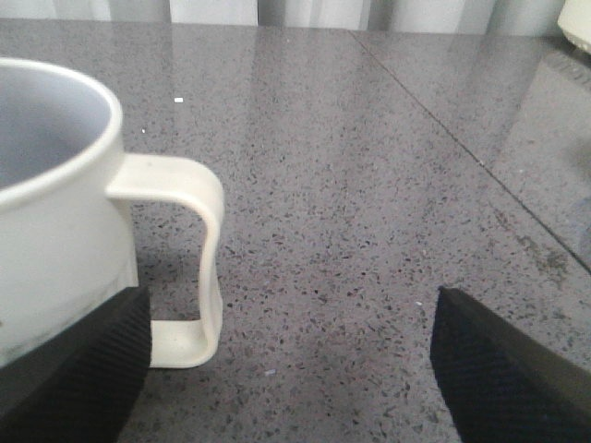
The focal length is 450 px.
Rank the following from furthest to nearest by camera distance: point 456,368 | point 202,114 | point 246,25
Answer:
point 246,25 > point 202,114 > point 456,368

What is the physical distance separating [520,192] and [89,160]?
0.261 meters

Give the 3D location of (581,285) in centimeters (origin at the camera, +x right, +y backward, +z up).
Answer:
(13.9, -22.1, -3.6)

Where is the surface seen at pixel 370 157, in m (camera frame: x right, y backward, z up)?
(0.052, -0.303, 0.036)

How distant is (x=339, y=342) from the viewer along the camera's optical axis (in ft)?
0.599

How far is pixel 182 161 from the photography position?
0.406 ft

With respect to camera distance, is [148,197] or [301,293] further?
[301,293]

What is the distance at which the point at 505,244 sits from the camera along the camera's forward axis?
0.792ft

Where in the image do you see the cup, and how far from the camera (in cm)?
(55,212), 9.7 cm

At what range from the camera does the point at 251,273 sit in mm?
208

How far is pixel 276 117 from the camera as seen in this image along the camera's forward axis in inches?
13.26

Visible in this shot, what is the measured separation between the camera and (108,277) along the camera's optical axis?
12.3 centimetres

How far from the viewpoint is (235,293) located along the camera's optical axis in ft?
0.650

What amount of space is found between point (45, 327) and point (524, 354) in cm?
10.5

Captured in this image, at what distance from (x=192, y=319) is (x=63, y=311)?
0.077 metres

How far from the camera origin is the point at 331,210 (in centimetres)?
25.1

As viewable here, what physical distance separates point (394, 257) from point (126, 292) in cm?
14.8

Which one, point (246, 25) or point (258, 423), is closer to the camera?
point (258, 423)
